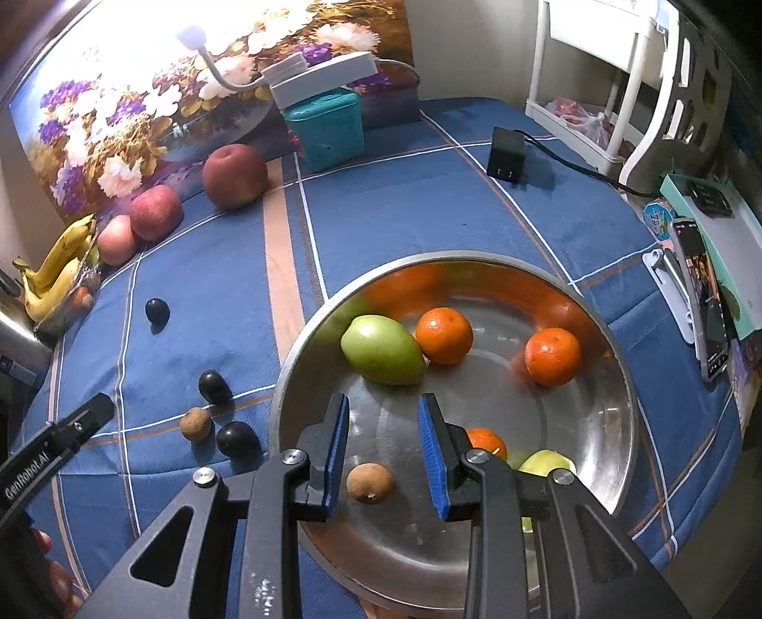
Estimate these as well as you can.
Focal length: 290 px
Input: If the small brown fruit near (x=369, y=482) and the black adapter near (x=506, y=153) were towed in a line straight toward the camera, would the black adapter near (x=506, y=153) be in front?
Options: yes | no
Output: no
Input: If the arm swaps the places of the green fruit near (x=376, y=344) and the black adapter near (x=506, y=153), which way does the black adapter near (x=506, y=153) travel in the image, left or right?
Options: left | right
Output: left
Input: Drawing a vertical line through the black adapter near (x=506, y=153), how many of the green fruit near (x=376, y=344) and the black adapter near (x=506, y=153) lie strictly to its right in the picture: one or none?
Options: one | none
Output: none
